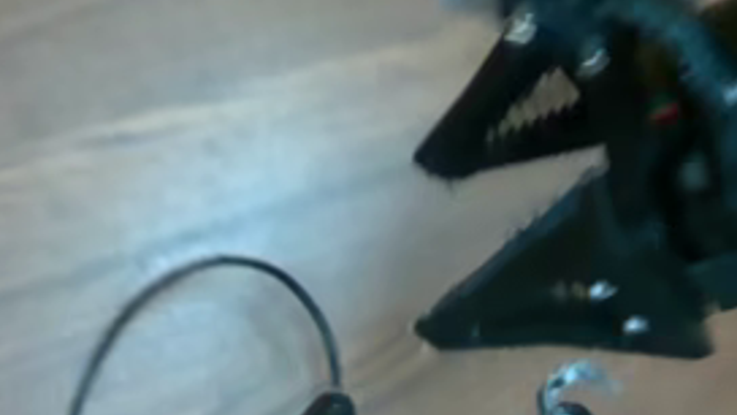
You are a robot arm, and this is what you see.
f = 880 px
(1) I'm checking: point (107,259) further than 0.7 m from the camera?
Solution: No
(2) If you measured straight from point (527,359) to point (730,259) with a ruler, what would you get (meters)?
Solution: Around 0.334 m
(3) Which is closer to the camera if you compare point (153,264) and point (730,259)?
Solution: Point (730,259)
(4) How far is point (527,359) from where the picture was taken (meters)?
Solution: Around 0.524 m
